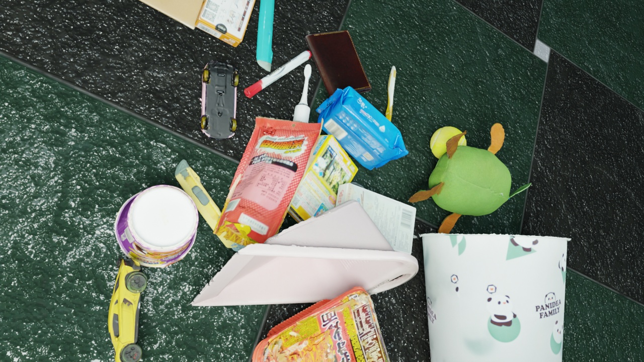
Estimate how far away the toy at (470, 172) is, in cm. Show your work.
Edges: (500, 123), (438, 232)
Physical size ≈ 22.4 cm
Size in pixels = √((500 − 438)² + (232 − 123)²) = 125 px
Focal length ≈ 460 px
Distance = focal length × physical size ÷ size in pixels = 460 × 22.4 ÷ 125 = 82.4 cm
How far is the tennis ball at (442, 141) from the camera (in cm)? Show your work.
Edges: (430, 149), (464, 133)
Physical size ≈ 7.0 cm
Size in pixels = √((464 − 430)² + (149 − 133)²) = 38 px
Distance = focal length × physical size ÷ size in pixels = 460 × 7.0 ÷ 38 = 84.7 cm
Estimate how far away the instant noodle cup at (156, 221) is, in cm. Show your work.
Edges: (114, 225), (198, 225)
Physical size ≈ 11.1 cm
Size in pixels = 198 − 114 = 84 px
Distance = focal length × physical size ÷ size in pixels = 460 × 11.1 ÷ 84 = 60.8 cm
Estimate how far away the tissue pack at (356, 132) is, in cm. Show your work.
Edges: (329, 96), (397, 159)
Physical size ≈ 15.5 cm
Size in pixels = √((397 − 329)² + (159 − 96)²) = 93 px
Distance = focal length × physical size ÷ size in pixels = 460 × 15.5 ÷ 93 = 76.7 cm
